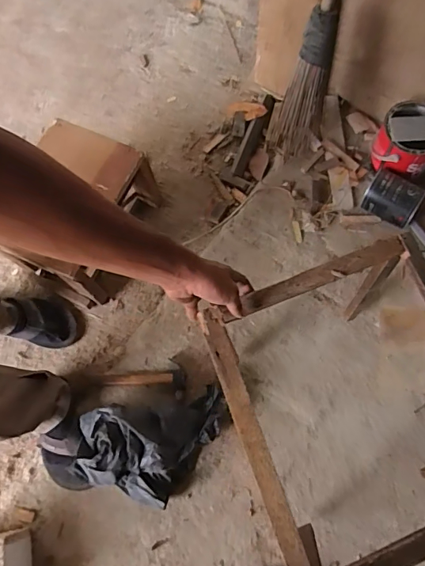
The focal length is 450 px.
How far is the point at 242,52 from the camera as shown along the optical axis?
135.3cm

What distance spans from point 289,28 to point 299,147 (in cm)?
28.5

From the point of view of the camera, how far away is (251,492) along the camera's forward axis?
3.108 ft

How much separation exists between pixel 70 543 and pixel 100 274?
58.6 cm

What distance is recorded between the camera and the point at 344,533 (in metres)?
0.90

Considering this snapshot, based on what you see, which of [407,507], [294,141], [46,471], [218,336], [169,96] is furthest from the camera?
[169,96]

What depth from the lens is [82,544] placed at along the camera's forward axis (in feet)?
3.07

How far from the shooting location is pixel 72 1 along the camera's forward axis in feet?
4.77

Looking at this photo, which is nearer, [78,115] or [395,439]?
[395,439]

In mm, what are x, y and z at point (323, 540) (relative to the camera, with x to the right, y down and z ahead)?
(234, 541, 903)

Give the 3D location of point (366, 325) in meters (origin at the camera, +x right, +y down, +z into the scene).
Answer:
(0.369, 0.102, 1.029)

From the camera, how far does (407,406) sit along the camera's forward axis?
965 mm

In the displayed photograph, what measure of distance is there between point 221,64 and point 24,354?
98.3 centimetres

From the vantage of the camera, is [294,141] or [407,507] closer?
[407,507]

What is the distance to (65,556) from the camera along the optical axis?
0.94m

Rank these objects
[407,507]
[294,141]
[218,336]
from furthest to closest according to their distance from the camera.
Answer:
[294,141]
[407,507]
[218,336]

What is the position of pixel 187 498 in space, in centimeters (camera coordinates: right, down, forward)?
(-5.0, 46.2, 95.7)

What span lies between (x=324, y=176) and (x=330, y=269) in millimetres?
614

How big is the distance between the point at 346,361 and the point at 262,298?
48.9cm

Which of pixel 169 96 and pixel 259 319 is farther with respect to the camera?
pixel 169 96

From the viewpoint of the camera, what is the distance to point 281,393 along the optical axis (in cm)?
100.0

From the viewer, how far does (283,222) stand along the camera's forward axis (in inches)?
44.87

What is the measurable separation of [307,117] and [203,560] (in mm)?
1007
